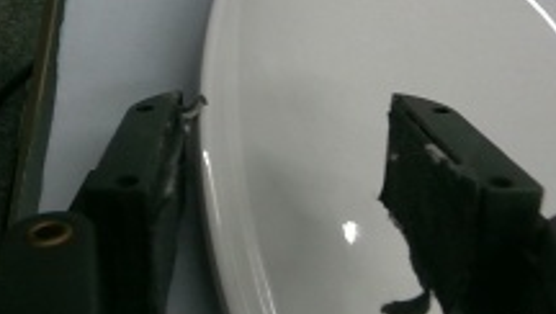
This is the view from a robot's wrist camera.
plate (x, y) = <418, 37>
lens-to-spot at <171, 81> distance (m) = 0.115
